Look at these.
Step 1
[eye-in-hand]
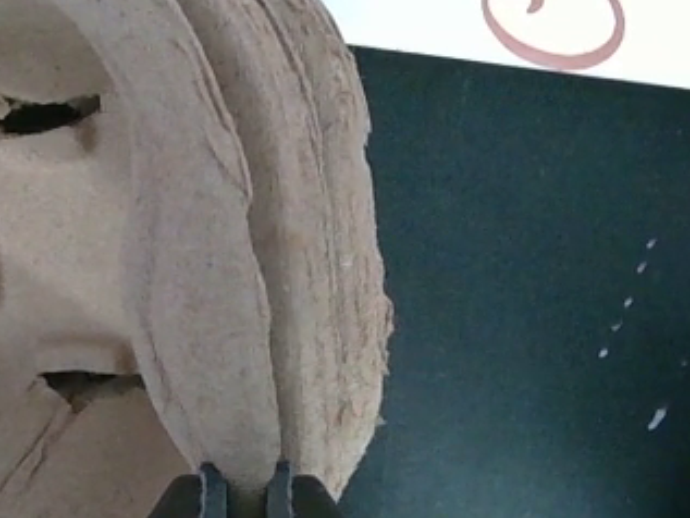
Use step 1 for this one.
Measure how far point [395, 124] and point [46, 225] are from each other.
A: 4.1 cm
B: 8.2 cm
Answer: B
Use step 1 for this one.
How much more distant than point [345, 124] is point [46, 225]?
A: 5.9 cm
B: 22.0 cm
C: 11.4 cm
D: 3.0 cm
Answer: D
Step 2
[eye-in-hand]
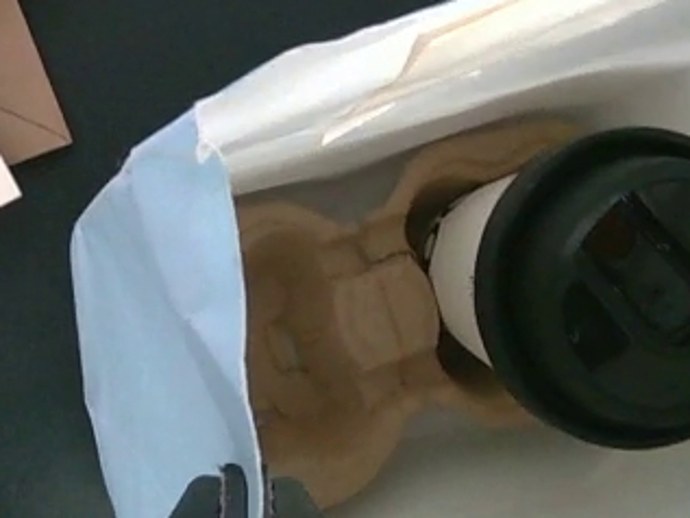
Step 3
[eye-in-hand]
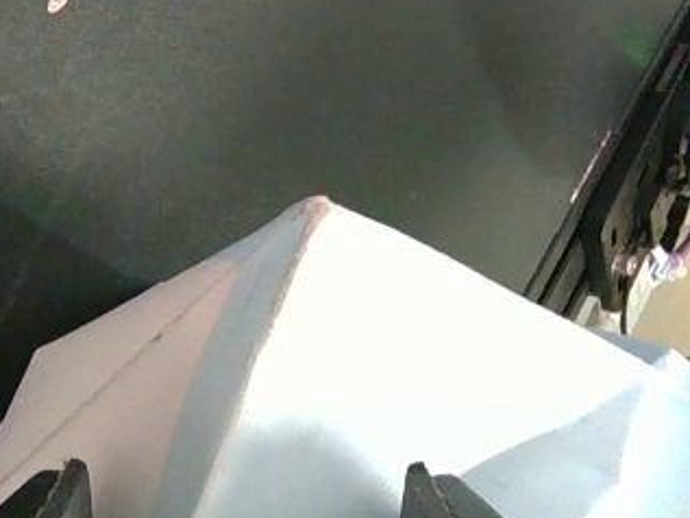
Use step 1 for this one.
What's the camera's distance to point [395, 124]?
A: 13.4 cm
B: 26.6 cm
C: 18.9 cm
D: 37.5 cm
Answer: C
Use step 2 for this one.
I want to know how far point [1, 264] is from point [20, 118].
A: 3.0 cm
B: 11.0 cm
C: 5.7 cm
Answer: C
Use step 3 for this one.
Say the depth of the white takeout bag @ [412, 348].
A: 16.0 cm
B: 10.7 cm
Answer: B
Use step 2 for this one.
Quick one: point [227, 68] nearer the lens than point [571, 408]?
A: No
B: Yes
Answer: A
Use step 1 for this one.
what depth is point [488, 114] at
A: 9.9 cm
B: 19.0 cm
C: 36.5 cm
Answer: B
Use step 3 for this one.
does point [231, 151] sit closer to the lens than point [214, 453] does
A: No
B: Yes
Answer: A
